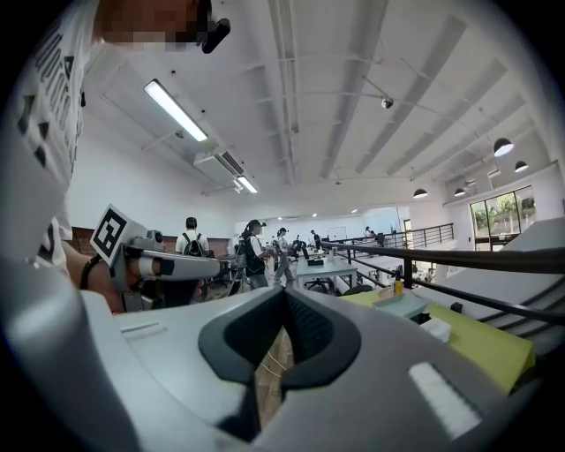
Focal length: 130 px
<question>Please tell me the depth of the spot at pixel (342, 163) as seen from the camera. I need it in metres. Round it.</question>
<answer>The camera is 4.54 metres from the spot at pixel (342, 163).</answer>
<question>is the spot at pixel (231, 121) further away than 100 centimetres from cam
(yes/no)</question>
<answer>Yes</answer>
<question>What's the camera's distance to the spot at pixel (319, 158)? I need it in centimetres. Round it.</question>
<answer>Approximately 406 centimetres.</answer>
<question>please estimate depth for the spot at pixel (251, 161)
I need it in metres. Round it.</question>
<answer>Its depth is about 3.69 metres.</answer>
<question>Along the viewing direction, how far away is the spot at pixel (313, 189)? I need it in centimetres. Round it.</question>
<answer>538 centimetres.</answer>
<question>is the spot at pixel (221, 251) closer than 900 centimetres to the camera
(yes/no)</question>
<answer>Yes</answer>
